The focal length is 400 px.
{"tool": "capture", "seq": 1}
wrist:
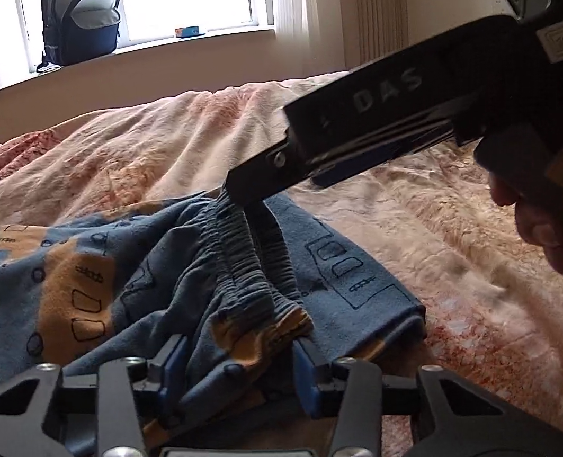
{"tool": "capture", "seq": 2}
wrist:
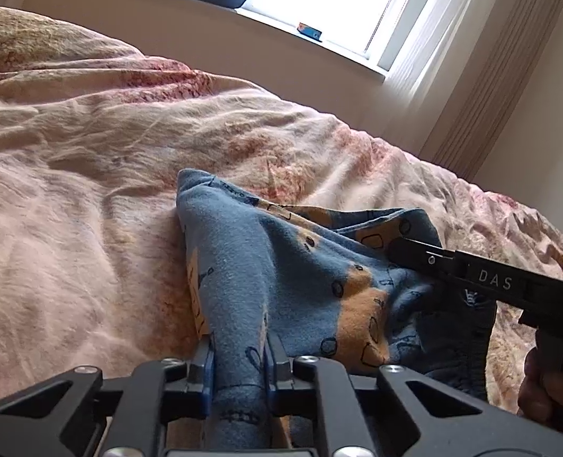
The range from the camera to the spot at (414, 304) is 21.9 cm.
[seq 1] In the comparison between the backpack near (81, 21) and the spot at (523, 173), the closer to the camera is the spot at (523, 173).
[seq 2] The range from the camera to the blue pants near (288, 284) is 19.0 cm.
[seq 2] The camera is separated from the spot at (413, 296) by 22.1 cm.
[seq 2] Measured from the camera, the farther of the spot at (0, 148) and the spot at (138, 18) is the spot at (138, 18).
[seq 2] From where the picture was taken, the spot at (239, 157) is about 36.9 cm away.
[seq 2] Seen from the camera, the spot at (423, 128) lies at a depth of 167.1 cm.
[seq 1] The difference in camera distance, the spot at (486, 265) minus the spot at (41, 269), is 6.1 cm.
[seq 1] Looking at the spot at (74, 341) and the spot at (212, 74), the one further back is the spot at (212, 74).
